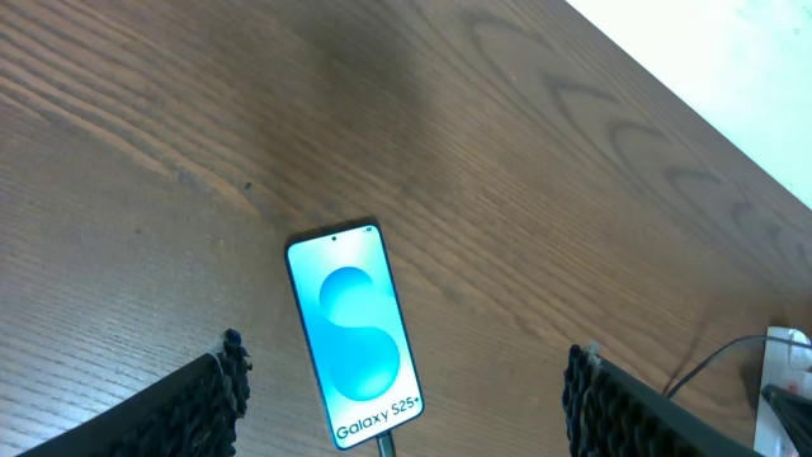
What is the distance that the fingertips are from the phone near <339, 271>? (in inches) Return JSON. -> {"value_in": 8.5}
